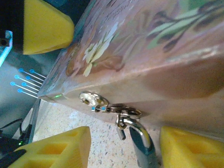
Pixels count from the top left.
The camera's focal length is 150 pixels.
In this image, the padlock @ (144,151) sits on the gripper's right.
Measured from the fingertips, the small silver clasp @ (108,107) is 0.021 m away.
